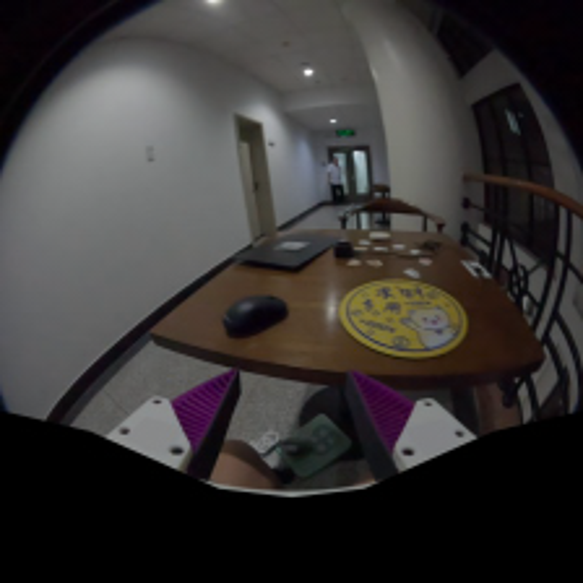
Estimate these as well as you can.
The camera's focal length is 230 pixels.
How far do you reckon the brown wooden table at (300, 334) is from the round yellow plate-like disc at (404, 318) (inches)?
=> Taking depth into account, the brown wooden table at (300, 334) and the round yellow plate-like disc at (404, 318) are 5.1 inches apart.
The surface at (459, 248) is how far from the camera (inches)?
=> The surface at (459, 248) sits 18.4 inches from the camera.
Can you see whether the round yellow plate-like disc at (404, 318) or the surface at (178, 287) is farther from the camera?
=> Of the two, the round yellow plate-like disc at (404, 318) and the surface at (178, 287), the farther is the surface at (178, 287).
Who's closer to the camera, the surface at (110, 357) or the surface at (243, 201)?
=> In this photo, of the surface at (110, 357) and the surface at (243, 201), the one closer to the camera is the surface at (110, 357).
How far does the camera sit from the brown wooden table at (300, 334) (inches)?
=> The brown wooden table at (300, 334) is at a depth of 10.3 inches.
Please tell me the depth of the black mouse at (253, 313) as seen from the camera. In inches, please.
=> Measured from the camera, the black mouse at (253, 313) is 10.7 inches away.
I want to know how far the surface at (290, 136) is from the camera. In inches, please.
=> The surface at (290, 136) appears at a camera distance of 144.7 inches.
